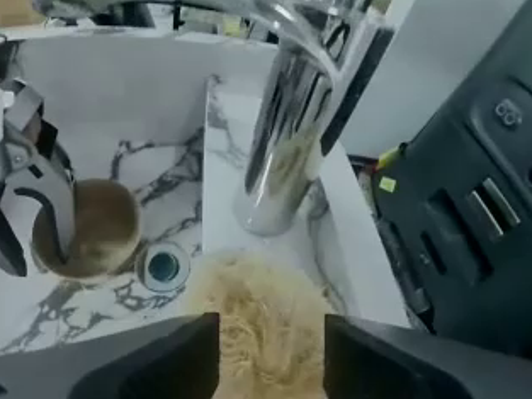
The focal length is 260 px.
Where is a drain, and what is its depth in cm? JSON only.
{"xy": [160, 267], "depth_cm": 26.9}
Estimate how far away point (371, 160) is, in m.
0.855
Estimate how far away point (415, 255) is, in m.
0.545
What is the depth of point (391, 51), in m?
0.550
